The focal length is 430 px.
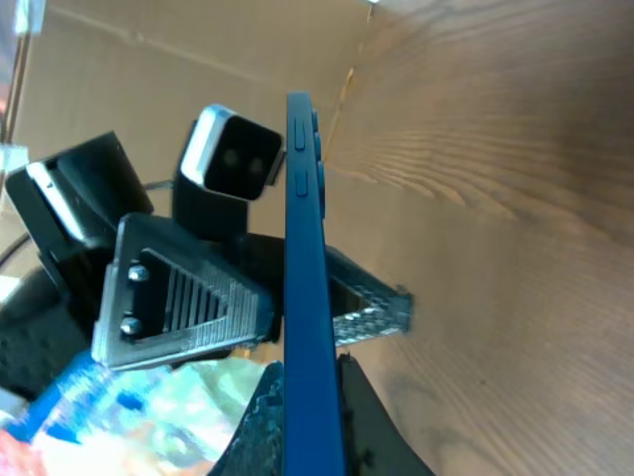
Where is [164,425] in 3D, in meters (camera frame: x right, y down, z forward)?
(-0.371, 0.453, 1.023)

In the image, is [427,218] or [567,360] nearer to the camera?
[567,360]

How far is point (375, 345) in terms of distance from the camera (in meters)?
0.543

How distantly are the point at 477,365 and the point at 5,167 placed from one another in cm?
84.1

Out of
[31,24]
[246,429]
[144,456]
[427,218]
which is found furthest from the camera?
[144,456]

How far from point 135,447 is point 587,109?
1.120 metres

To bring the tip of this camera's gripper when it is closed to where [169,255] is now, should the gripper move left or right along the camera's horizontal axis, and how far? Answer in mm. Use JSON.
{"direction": "left", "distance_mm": 52}

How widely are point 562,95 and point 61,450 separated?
3.844ft

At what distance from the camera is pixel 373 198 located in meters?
0.633

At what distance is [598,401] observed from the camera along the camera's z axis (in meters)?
0.270

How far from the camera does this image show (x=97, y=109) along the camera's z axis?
0.768m

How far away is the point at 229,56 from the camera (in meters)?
0.816

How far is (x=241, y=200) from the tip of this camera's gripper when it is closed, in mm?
154

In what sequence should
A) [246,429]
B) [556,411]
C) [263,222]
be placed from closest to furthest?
[246,429] → [556,411] → [263,222]

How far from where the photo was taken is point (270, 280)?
23.9 cm

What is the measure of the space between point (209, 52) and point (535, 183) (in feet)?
2.172

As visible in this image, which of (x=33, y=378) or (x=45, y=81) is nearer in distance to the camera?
(x=33, y=378)

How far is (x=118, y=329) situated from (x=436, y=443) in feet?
1.098

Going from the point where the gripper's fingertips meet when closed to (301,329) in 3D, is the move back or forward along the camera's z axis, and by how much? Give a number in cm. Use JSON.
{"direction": "back", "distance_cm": 2.1}

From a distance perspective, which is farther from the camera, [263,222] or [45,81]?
[263,222]

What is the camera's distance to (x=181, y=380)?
39.61 inches

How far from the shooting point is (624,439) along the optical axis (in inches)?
9.93

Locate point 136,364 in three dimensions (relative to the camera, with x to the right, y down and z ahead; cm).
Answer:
(-6.8, 4.8, 15.9)

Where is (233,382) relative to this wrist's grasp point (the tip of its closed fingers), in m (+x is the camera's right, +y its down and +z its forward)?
(-0.202, 0.319, 0.946)

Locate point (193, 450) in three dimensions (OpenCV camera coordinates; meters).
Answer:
(-0.309, 0.530, 1.057)

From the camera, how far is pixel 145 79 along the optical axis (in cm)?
77.9
